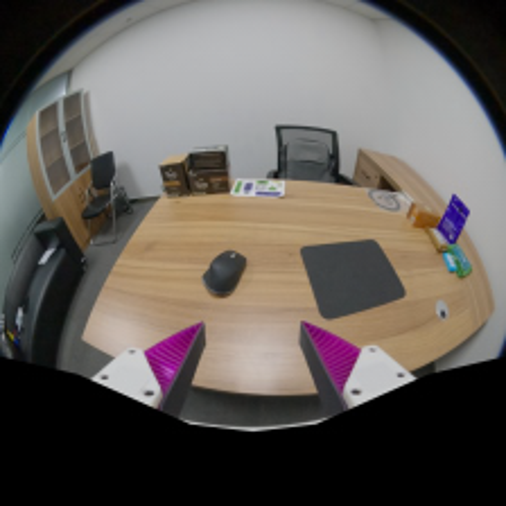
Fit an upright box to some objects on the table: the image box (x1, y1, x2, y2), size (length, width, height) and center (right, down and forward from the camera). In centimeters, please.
1. black computer mouse: [203, 251, 246, 296], [10.4, 7.0, 4.7], [-5.6, 4.6, 42.5] cm

